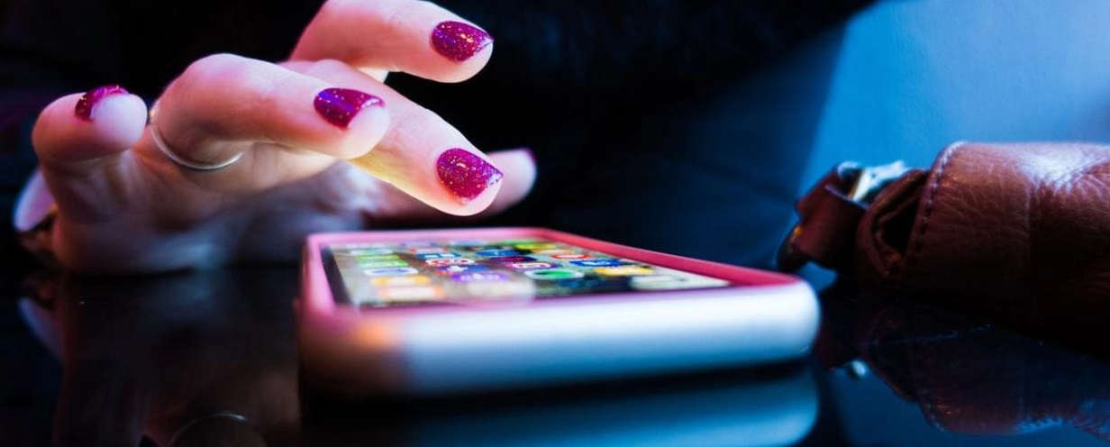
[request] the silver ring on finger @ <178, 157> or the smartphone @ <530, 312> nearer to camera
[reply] The smartphone is closer to the camera.
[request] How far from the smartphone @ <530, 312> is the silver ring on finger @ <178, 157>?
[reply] Close to 117 mm.
